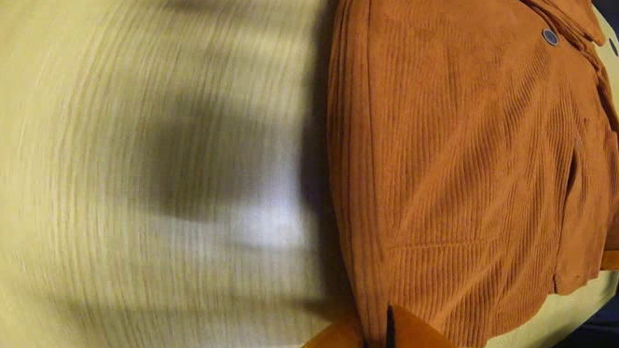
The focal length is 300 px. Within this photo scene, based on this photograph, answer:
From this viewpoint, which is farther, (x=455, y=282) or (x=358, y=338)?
(x=455, y=282)

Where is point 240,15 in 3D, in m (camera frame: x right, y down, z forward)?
(-0.040, -0.089, 0.128)

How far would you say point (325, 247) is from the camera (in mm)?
134

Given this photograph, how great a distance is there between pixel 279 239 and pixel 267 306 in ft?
0.121

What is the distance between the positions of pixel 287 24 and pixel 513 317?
0.882 ft

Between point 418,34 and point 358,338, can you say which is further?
point 418,34

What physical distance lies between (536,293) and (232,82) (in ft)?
0.874

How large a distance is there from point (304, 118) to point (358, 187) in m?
0.044

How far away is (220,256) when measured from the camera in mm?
122

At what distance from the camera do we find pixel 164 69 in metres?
0.119

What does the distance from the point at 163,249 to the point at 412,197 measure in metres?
0.119

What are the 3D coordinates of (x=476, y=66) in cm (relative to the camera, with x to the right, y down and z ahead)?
(9.8, -7.8, 15.2)

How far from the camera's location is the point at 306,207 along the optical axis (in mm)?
133

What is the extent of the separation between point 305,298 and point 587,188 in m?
0.277

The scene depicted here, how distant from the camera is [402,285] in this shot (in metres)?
0.135

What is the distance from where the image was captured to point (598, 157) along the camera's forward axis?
205mm

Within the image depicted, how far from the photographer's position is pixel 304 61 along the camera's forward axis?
0.445 ft

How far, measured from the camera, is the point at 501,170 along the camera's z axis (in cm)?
14.9

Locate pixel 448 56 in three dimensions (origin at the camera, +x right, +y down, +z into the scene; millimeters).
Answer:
(76, -80, 148)

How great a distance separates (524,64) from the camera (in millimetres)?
163

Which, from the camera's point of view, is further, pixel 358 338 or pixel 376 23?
pixel 376 23
